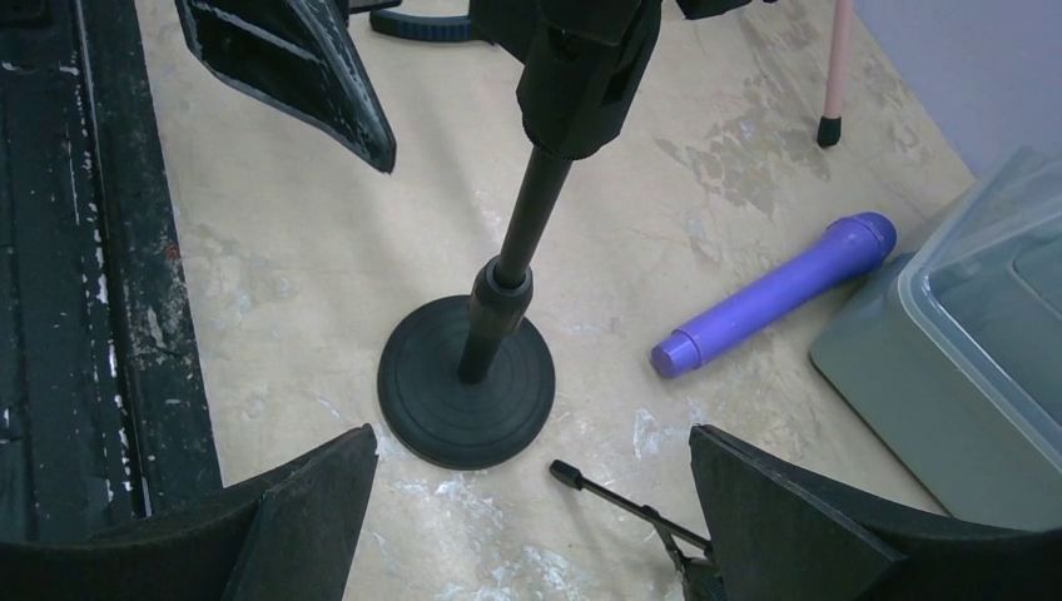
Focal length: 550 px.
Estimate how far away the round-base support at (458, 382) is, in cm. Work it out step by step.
Real span ≈ 10.7 cm
Endpoints: (383, 352), (546, 418)
Apparent span = √((546 − 383)² + (418 − 352)²) = 176 px
Depth = focal length × real span ÷ apparent span = 550 × 10.7 ÷ 176 = 33.4 cm
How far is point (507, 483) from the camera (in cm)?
32.6
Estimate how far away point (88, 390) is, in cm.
29.1
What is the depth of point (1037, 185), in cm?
30.5
